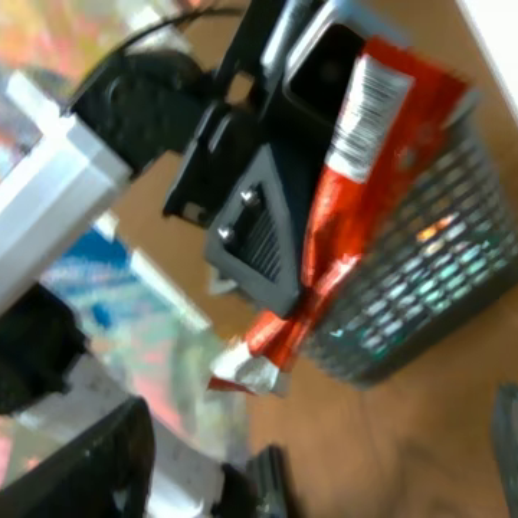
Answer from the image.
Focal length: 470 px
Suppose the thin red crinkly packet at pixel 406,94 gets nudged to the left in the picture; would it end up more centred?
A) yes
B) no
A
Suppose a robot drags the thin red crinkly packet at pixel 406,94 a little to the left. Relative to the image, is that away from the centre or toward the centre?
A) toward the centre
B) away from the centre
A
